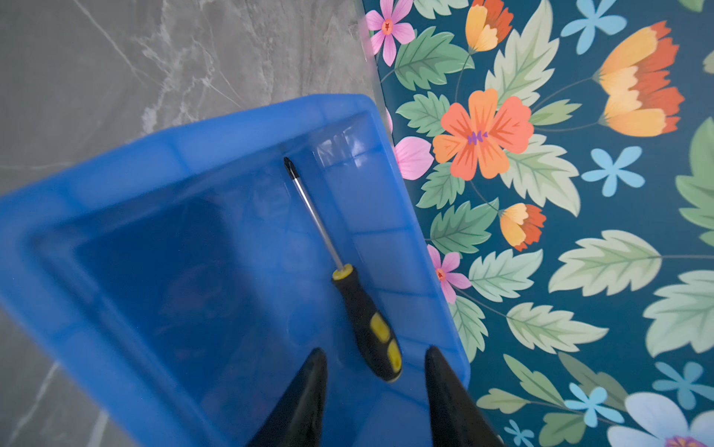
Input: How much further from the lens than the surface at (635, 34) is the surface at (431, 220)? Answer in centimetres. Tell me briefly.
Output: Looks like 10.9 centimeters.
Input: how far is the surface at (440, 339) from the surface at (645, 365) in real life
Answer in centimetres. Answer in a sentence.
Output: I'd say 15.1 centimeters.
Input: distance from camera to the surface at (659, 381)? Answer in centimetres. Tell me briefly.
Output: Roughly 17.7 centimeters from the viewpoint.
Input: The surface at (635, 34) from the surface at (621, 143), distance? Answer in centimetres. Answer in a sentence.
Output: That's roughly 5.9 centimeters.
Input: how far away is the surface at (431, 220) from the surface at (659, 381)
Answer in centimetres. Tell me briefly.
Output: About 19.5 centimeters.
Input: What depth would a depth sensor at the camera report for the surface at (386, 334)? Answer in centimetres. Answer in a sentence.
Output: The depth is 17.2 centimeters.
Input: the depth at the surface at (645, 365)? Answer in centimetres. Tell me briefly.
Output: Looks like 18.0 centimeters.
